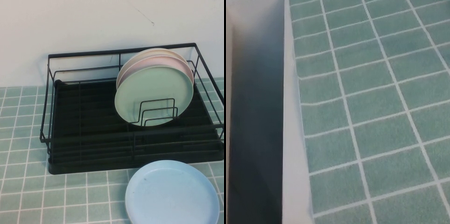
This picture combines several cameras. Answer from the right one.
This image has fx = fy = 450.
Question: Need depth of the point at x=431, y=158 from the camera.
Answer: 36.7 cm

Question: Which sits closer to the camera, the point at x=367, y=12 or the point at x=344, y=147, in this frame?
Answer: The point at x=344, y=147

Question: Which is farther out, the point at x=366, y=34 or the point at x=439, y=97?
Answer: The point at x=366, y=34

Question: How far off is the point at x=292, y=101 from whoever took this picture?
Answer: 46.1 cm

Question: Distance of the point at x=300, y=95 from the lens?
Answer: 46.3 cm

